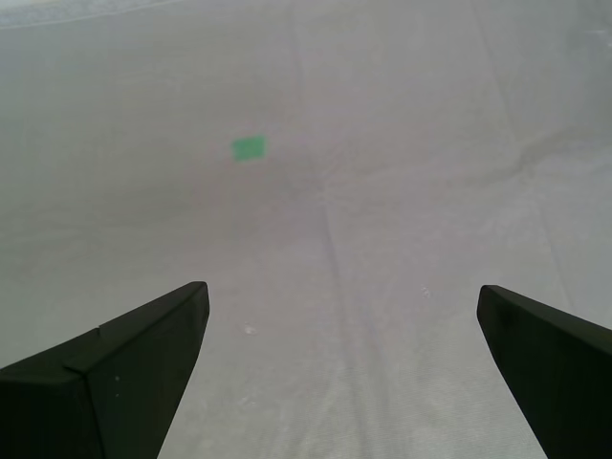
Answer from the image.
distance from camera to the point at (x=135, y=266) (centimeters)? 29
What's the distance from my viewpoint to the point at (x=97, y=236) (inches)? 12
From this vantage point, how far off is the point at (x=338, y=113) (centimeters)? 33
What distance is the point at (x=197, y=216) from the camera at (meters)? 0.30
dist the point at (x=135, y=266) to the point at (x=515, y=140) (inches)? 13
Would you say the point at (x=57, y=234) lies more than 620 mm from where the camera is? No.
